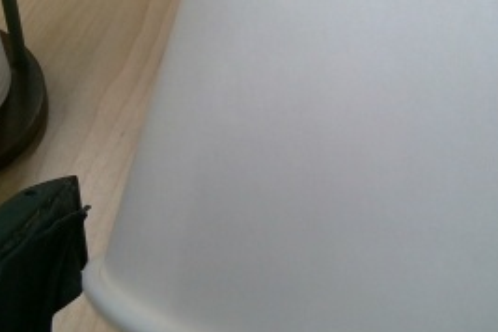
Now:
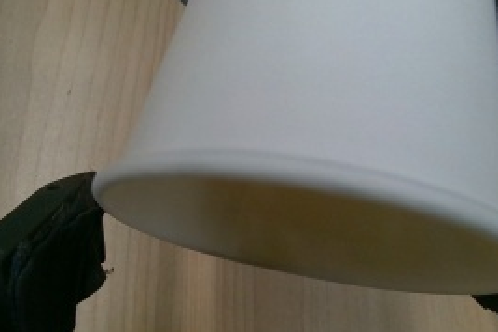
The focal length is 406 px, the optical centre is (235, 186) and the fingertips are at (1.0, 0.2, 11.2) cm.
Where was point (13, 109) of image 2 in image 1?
[75, 137]
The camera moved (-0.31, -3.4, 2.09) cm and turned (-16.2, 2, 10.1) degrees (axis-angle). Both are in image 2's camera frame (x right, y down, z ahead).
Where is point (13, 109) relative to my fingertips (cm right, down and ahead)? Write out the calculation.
In image 1: (75, 137)
Lens distortion: small
With the camera's turn undone = (75, 137) rotated by (16.2, -2, -10.1) degrees = (29, 46)
Disparity in y = 46 - 109 = -63 px
Pixels from centre = 46 - 186 = -140 px
Depth = (focal length * move down - pixels from centre * move ahead) / disparity = (406 * (-3.4) - (-140) * 2.09) / (-63) = (-1380.4 - (-292.6)) / (-63) = -1087.8 / (-63) = 17.3 cm
Right of the camera = (x - centre x) * depth / focal length = (13 - 235) * 17.3 / 406 = -9.5 cm
Down from the camera = (y - centre y) * depth / focal length = (109 - 186) * 17.3 / 406 = -3.3 cm
From the fingertips = (right, down, depth) - fingertips = (-9.5, -3.3, 17.3) - (1.0, 0.2, 11.2) = (-10.5, -3.5, 6.1) cm
Would closing now pinch that exact spot? no
